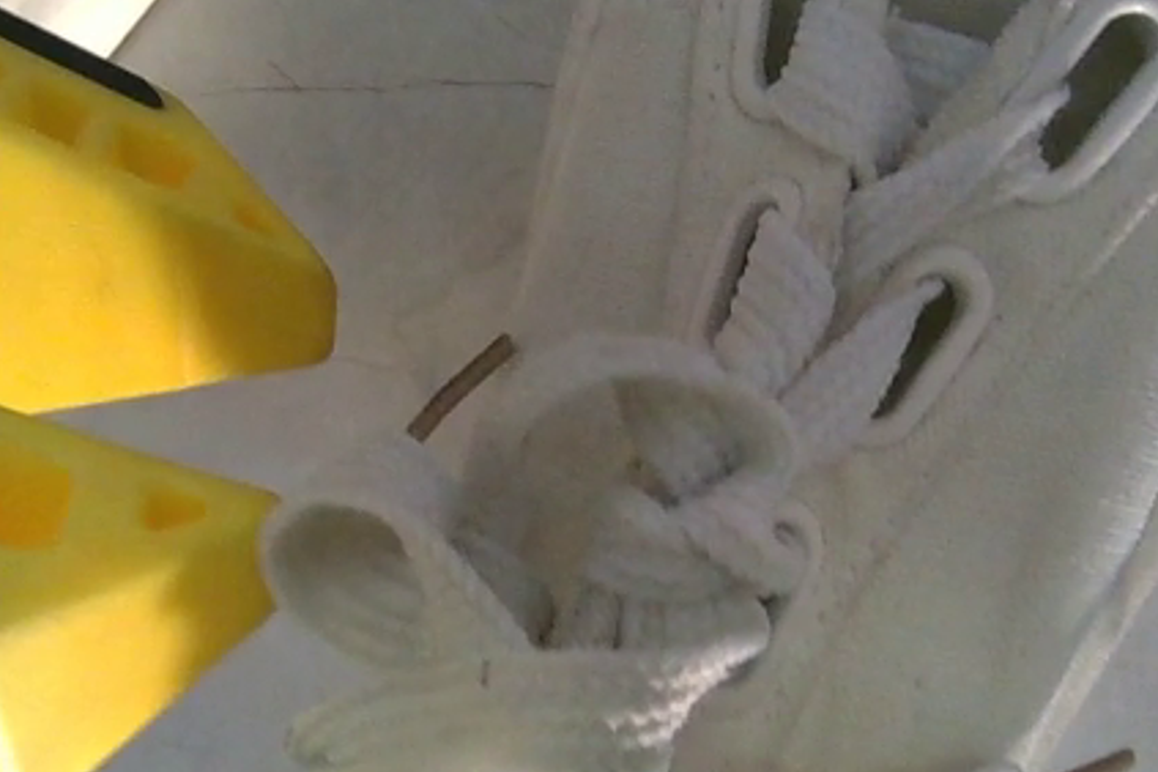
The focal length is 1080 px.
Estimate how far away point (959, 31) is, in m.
0.120
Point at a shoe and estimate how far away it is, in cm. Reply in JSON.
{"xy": [852, 442], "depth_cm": 11.4}
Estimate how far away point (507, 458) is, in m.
0.106
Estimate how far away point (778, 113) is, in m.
0.121
